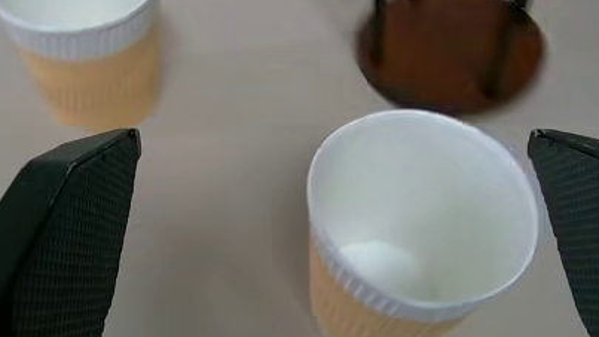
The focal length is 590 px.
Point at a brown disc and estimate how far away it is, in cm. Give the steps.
Position in the image: (445, 34)
Endpoints: (357, 51), (543, 51)
Apparent size = 543 - 357 = 186 px
Real size ≈ 10.3 cm
Depth = focal length · real size / apparent size = 590 · 10.3 / 186 = 32.7 cm
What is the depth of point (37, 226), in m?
0.066
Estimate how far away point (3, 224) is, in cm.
6.7
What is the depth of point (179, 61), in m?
0.339
